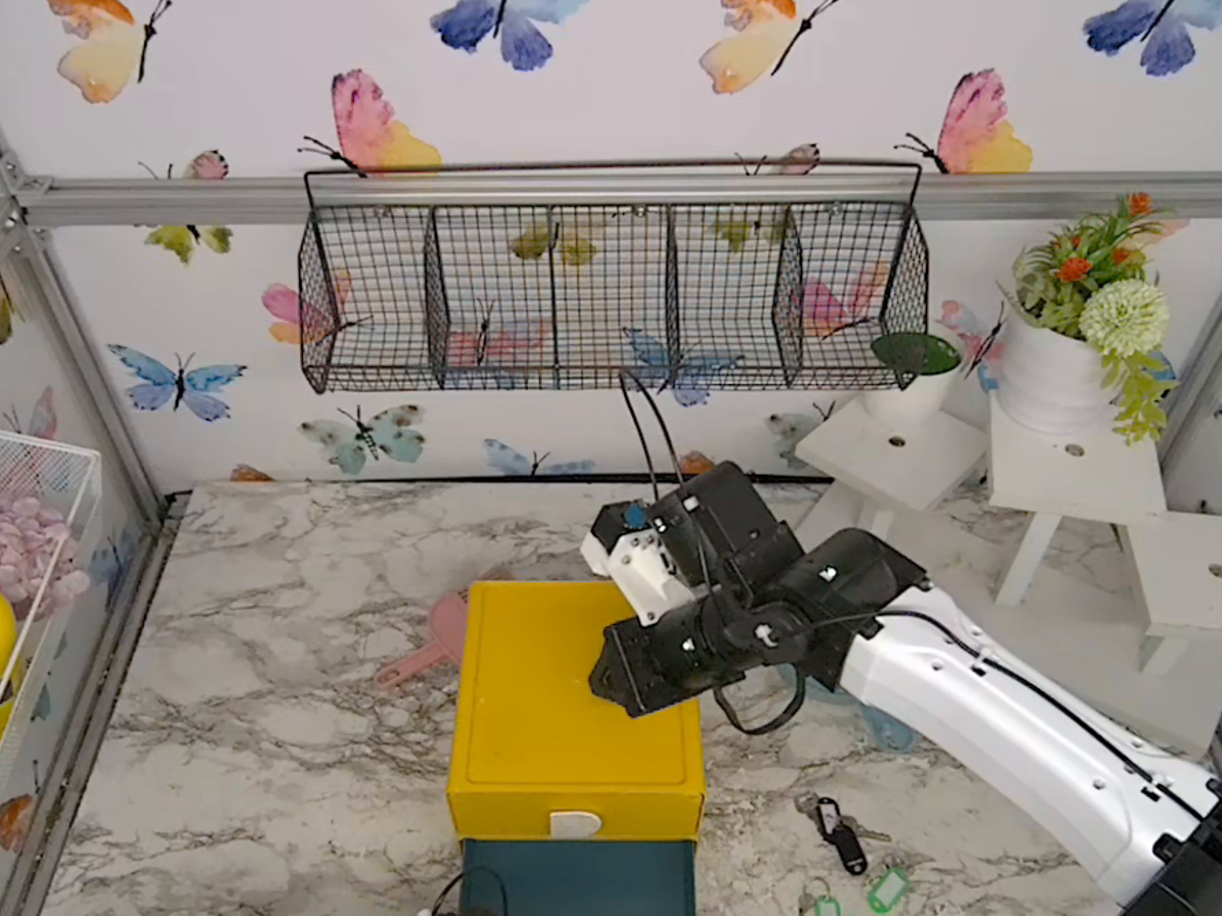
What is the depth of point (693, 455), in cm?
127.7
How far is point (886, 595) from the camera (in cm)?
55.9
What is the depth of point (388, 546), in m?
1.196
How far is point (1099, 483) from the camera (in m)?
0.933
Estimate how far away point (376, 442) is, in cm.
123.4
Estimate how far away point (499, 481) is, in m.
1.263
